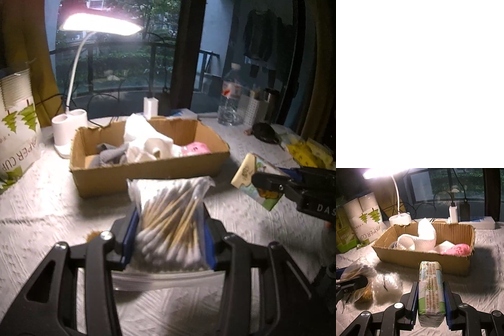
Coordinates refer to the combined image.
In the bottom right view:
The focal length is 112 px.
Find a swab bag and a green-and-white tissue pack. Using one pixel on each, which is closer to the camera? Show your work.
Swab bag: at (359, 274), depth ~ 13.9 cm
Green-and-white tissue pack: at (431, 290), depth ~ 10.0 cm
Compare the depths: 10.0 < 13.9
Answer: green-and-white tissue pack
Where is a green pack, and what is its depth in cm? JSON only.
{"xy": [339, 226], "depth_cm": 36.7}
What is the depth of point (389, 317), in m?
0.066
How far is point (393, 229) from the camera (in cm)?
36.7
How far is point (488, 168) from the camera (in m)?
0.319
